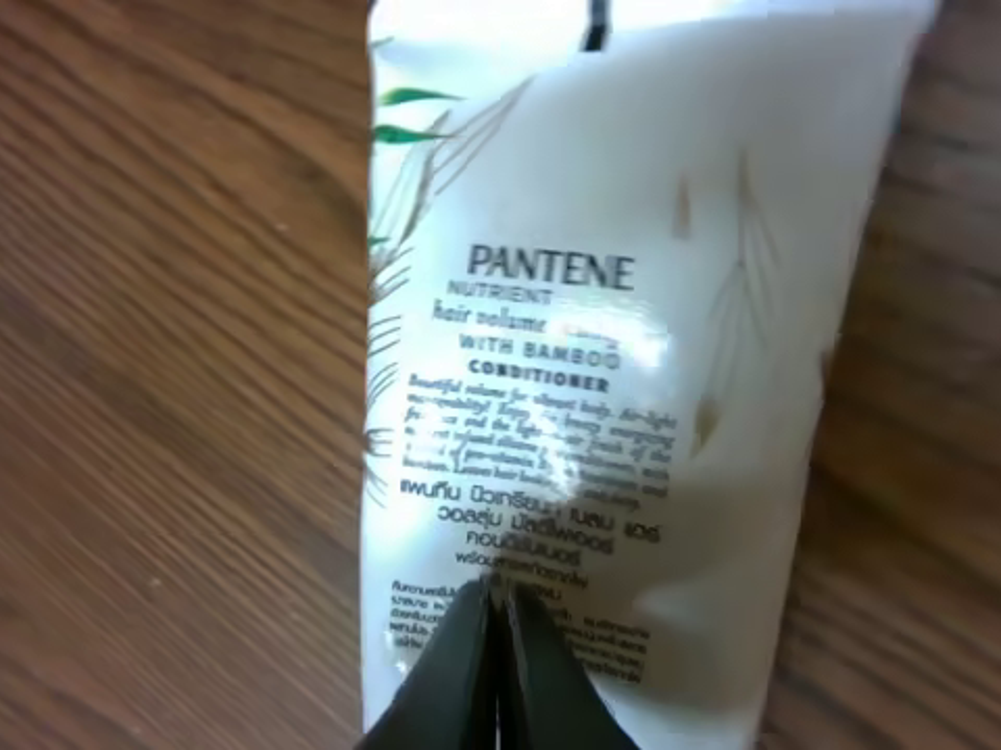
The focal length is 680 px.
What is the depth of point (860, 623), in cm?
10.4
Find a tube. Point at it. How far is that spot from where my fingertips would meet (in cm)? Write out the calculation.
Where the fingertips would meet: pixel (492, 619), depth: about 9.5 cm
Tube: pixel (628, 148), depth: about 8.8 cm
Forward = object depth - fingertip depth = 8.8 - 9.5 = -0.7 cm
Right of the fingertips: about 1.8 cm
Down from the fingertips: about -6.4 cm
Distance = sqrt(forward^2 + right^2 + down^2) = sqrt((-0.7)^2 + 1.8^2 + (-6.4)^2) = 6.7 cm
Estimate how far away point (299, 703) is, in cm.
15.6
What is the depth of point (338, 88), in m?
0.120
